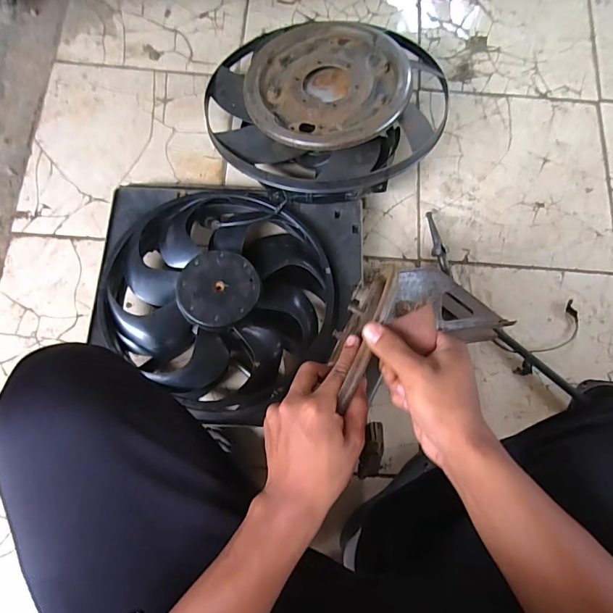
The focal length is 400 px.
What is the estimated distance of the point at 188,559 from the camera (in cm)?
32.8

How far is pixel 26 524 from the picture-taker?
30.9 centimetres

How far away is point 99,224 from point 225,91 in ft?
1.157

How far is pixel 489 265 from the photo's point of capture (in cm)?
79.3

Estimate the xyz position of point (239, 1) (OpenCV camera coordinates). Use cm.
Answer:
(-14.3, -65.2, 86.5)

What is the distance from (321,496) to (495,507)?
5.33 inches

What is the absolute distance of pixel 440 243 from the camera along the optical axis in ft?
2.519

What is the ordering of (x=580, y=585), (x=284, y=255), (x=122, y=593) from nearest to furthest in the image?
1. (x=580, y=585)
2. (x=122, y=593)
3. (x=284, y=255)

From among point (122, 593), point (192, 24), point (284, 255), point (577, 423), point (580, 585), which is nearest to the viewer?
point (580, 585)

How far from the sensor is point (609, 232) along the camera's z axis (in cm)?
80.5

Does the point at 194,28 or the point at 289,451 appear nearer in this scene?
the point at 289,451

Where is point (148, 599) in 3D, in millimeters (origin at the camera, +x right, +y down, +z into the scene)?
(-124, 231, 318)

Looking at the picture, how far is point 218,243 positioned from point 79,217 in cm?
28.8

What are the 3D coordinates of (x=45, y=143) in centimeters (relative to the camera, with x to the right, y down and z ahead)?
(-51.2, -31.9, 79.1)

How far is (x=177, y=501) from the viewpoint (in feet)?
1.087

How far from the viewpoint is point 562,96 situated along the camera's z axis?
854mm

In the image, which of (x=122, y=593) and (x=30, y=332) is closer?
(x=122, y=593)

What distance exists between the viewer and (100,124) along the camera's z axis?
80.2 centimetres

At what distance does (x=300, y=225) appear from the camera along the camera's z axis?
721mm

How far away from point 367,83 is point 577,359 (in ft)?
2.091

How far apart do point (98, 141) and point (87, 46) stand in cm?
21.4

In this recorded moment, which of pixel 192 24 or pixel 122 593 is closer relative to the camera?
pixel 122 593

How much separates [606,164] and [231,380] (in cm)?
86.6
